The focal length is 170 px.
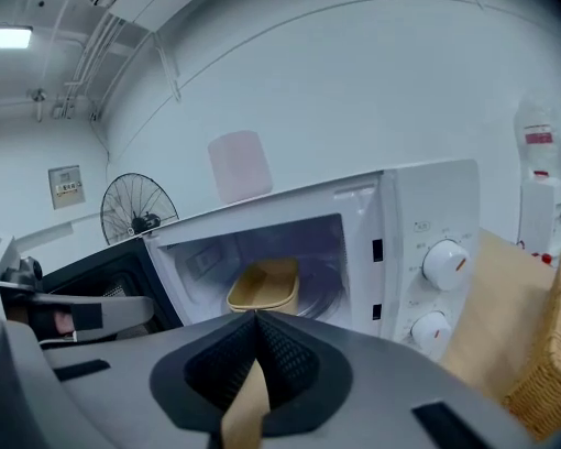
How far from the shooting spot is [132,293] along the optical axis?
197 mm

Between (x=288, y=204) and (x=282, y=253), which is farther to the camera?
(x=282, y=253)

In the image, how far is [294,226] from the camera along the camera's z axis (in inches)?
18.28

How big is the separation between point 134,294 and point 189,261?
14.8 centimetres

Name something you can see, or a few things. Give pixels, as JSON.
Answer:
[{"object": "white microwave", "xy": [419, 230]}, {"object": "yellow food container", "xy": [265, 284]}]

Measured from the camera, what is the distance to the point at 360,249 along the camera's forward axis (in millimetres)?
169

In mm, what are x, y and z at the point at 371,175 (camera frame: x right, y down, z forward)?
(85, -46, 148)

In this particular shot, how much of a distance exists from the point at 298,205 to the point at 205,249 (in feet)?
1.057

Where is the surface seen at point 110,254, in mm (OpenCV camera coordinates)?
(-250, 42, 169)

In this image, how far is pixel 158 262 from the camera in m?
0.242

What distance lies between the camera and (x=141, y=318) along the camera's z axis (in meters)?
0.103

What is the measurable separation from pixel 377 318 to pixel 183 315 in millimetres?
333

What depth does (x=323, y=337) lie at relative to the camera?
0.069 meters

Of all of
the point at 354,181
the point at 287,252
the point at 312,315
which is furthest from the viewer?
the point at 287,252

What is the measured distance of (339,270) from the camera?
1.326 feet

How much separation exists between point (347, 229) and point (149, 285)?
1.035 feet

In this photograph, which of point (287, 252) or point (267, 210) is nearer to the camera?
point (267, 210)

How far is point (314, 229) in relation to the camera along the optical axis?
0.453 meters
